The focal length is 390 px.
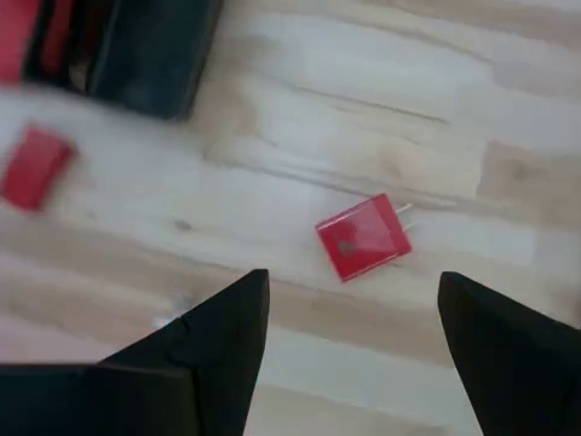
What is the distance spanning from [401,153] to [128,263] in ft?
0.75

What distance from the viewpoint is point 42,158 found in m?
0.31

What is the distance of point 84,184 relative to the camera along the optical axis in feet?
1.06

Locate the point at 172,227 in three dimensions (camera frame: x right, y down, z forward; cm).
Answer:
(-9.2, 0.7, 31.5)

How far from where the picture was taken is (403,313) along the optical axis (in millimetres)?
292

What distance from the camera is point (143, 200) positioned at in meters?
0.32

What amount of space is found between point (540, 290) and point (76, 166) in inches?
14.75

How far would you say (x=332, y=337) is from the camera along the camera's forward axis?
29.7 centimetres

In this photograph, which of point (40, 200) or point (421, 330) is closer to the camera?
point (421, 330)

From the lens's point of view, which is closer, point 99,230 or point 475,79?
point 475,79

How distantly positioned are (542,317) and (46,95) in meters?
0.38

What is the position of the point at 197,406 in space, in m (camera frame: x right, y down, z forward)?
(-0.014, 0.029, 0.062)

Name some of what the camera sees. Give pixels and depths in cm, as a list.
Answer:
- red block (363, 236): 27.2 cm

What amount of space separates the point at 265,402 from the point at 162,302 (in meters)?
0.11

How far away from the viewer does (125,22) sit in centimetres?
32.5

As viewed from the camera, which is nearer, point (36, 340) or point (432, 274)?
point (432, 274)

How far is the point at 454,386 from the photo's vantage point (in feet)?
0.93

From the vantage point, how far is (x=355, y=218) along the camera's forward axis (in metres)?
0.27
